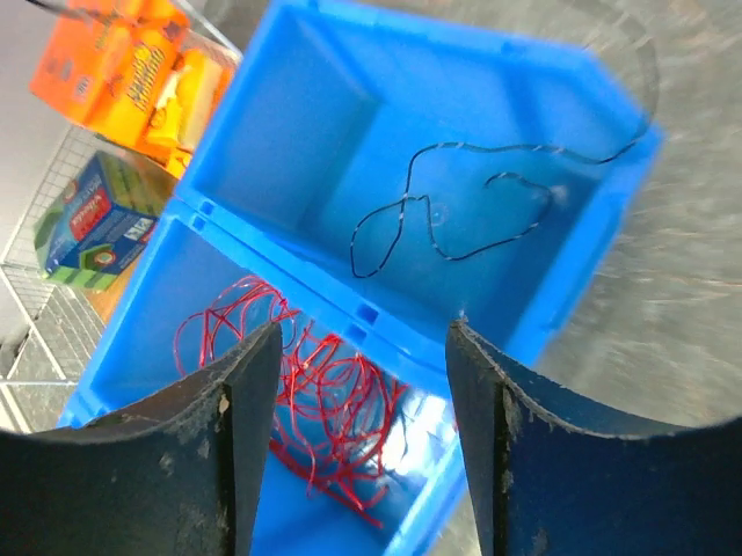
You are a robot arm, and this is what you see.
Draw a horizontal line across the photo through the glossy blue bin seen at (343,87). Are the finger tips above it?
no
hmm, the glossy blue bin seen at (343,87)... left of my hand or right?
left
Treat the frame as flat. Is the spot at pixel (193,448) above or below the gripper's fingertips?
below
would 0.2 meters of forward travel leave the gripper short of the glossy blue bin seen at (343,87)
yes
